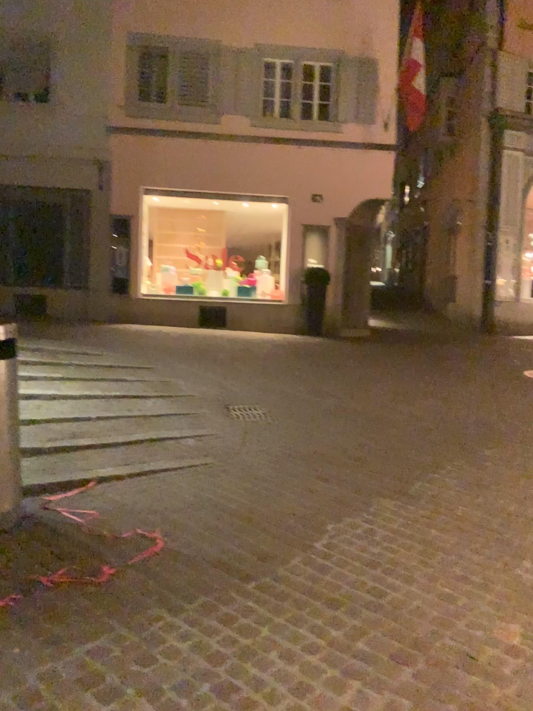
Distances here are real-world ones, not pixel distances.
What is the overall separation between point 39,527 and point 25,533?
8 cm

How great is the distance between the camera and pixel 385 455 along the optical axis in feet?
15.6

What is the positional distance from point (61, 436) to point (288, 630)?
2871mm

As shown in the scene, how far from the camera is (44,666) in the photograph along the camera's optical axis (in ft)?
7.64

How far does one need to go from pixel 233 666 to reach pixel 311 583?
2.29ft

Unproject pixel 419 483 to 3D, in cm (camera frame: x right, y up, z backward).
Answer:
(109, -96, -418)

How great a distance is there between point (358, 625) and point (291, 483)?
1.65 m

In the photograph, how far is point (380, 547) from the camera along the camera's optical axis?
3.27m

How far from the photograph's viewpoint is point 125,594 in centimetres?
281

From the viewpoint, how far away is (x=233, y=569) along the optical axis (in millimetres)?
3037

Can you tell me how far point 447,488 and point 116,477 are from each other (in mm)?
2313

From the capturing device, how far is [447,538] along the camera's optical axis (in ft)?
11.1

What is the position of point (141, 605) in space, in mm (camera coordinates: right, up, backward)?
(-570, -1185, -2721)

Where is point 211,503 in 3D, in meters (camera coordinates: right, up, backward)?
(-0.35, -1.01, -3.85)

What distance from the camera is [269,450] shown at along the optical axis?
484 cm

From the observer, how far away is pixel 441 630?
254 centimetres

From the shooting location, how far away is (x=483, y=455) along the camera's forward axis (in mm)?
4703
